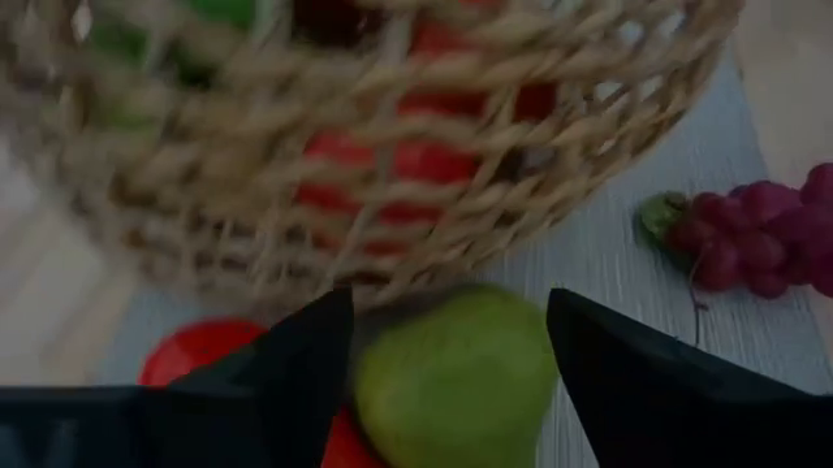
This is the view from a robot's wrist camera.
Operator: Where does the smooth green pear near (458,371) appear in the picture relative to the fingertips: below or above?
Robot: Below.
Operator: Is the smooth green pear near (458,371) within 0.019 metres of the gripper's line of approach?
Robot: No.
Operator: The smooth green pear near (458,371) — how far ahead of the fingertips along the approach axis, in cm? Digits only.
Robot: 1.7
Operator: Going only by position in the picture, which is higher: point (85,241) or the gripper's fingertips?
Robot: Point (85,241).
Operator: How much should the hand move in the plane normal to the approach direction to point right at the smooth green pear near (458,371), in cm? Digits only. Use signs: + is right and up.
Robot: [0.2, -3.2]
